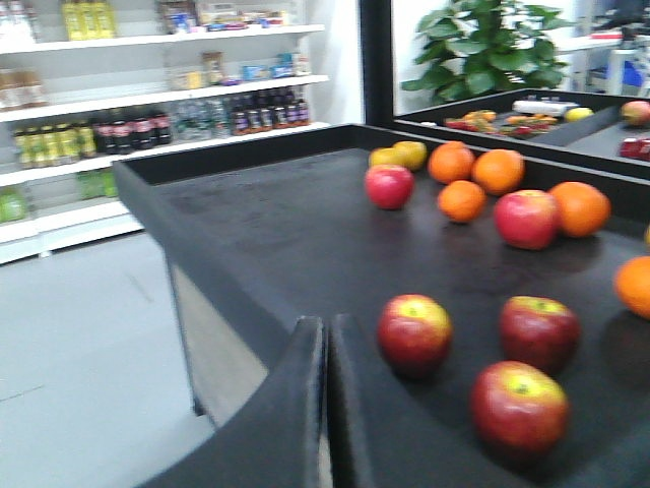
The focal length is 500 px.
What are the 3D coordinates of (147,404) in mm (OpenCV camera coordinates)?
(-524, 519, 1510)

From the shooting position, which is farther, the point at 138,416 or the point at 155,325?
the point at 155,325

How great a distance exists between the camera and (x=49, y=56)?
2.652 m

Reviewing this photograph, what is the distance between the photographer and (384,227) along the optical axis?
928 millimetres

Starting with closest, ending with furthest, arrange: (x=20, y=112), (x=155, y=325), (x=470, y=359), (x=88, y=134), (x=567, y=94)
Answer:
(x=470, y=359)
(x=567, y=94)
(x=155, y=325)
(x=20, y=112)
(x=88, y=134)

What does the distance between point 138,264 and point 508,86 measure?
2099mm

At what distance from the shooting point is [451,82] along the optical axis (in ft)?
9.297

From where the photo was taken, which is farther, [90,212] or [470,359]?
[90,212]

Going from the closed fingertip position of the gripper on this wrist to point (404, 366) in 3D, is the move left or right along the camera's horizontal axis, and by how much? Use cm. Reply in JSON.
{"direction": "right", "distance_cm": 8.1}

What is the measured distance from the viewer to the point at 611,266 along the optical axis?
0.737 metres

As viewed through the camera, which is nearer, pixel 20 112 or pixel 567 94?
pixel 567 94

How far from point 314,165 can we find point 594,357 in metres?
0.933

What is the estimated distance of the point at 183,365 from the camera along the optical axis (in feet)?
5.473

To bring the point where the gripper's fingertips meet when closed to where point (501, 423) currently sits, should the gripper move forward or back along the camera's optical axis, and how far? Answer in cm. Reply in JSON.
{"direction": "forward", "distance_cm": 27.2}

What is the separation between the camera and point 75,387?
1600 mm

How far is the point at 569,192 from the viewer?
0.818 meters

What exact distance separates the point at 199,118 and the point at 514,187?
2.372 metres

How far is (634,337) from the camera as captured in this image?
1.892 feet

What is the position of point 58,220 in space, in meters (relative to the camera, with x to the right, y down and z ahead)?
(-1.378, -0.052, 2.630)

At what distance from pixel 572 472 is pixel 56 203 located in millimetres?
3021

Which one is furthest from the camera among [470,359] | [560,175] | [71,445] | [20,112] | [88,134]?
[88,134]

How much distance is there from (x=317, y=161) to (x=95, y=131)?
6.048 ft

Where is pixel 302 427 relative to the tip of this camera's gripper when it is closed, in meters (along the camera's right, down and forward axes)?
(-0.003, -0.002, -0.048)

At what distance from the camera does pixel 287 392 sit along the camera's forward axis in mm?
82

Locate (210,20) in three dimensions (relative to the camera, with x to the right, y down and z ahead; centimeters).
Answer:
(-66.0, -122.2, 294.8)

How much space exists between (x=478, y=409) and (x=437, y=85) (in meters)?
2.708

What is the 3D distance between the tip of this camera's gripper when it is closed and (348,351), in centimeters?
2.4
